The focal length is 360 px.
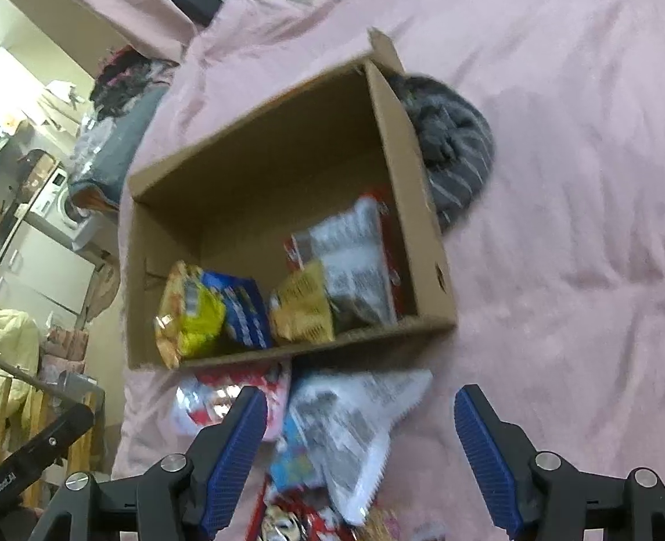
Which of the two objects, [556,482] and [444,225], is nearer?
[556,482]

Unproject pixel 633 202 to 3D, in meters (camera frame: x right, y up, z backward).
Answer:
(0.227, 0.059, -0.199)

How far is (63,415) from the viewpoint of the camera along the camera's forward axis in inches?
6.49

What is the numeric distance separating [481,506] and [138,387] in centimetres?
44.8

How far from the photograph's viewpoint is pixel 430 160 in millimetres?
309

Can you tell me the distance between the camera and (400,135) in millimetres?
233

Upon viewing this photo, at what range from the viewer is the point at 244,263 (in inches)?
14.65

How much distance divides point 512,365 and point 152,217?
37.2 cm

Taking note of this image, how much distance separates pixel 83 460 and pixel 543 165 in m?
1.763

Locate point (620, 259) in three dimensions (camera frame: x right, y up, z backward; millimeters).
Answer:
(202, 13, -194)

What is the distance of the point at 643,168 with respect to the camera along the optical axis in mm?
201

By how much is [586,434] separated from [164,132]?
2.511 feet

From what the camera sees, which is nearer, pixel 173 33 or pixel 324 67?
pixel 324 67

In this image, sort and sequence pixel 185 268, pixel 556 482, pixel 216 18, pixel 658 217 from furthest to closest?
pixel 216 18, pixel 185 268, pixel 658 217, pixel 556 482

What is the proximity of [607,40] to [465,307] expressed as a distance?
41.1 centimetres

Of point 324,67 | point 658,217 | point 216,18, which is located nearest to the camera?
point 658,217

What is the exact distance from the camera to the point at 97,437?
125.7 centimetres

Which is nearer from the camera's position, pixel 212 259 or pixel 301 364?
pixel 301 364

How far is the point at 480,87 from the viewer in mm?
359

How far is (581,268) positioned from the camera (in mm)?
210

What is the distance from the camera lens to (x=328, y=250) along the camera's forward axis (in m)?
0.255

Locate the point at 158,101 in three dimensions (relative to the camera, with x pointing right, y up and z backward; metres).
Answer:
(-0.437, 0.427, -0.750)

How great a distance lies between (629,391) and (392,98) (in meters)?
0.254
